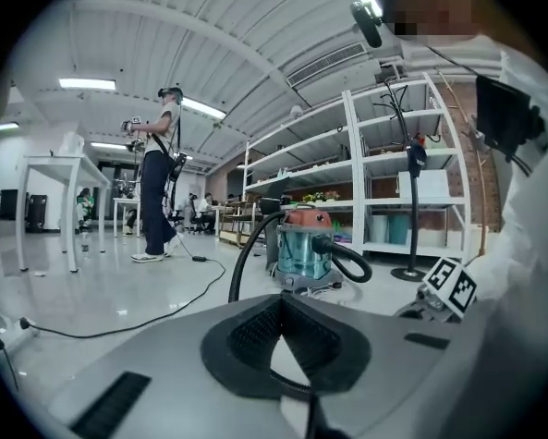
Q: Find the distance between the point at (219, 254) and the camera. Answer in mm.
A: I'd estimate 1441 millimeters.
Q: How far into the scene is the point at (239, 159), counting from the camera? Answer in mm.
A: The camera is 4194 millimeters from the point at (239, 159).
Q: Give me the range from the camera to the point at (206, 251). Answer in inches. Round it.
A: The depth is 60 inches.
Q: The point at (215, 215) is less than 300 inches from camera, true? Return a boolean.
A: true
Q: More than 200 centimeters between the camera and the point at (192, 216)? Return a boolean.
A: true
